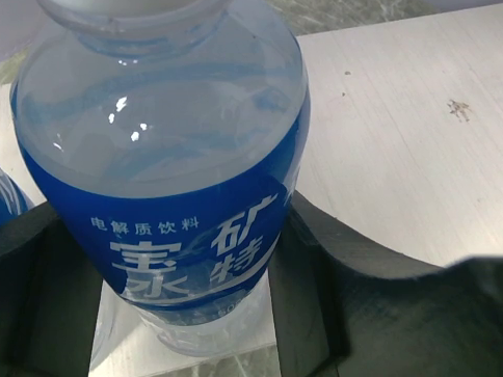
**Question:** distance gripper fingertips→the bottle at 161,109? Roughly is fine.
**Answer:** Around 8 cm.

